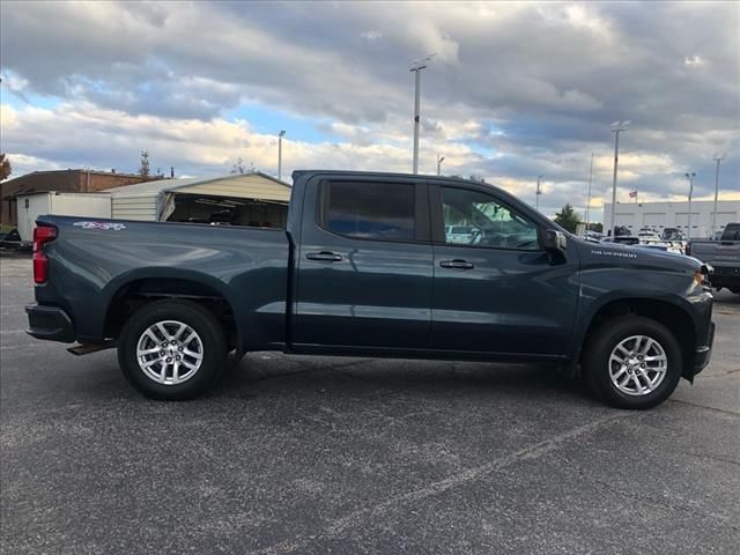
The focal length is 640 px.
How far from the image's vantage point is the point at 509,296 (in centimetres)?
519

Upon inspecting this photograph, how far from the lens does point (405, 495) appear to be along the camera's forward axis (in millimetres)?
3652

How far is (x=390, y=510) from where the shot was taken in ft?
11.4

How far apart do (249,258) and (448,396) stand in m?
2.13

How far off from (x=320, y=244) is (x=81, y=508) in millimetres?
2584

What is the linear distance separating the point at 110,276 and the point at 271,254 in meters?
1.31

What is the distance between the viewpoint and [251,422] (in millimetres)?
4848

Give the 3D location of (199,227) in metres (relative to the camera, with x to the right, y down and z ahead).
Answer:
(-1.39, -0.41, 5.19)

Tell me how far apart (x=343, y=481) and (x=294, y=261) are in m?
1.94

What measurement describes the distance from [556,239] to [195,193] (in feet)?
75.4

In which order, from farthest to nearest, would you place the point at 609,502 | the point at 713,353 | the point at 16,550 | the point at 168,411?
the point at 713,353 → the point at 168,411 → the point at 609,502 → the point at 16,550

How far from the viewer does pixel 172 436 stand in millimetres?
4504

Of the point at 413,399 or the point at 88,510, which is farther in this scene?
the point at 413,399

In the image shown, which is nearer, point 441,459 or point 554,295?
point 441,459

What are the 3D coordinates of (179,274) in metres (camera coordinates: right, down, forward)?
(-1.53, -0.02, 5.12)

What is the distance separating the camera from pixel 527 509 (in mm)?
3520

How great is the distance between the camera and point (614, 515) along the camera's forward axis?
11.4 feet

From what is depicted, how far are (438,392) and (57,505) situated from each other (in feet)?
10.8

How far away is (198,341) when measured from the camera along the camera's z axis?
17.1 feet

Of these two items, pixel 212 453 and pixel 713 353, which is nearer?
pixel 212 453

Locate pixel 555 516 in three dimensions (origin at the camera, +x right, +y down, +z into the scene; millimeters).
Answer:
(1007, 1295, 3449)

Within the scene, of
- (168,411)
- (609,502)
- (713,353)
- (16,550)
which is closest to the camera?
(16,550)

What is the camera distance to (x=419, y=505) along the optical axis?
3527 mm
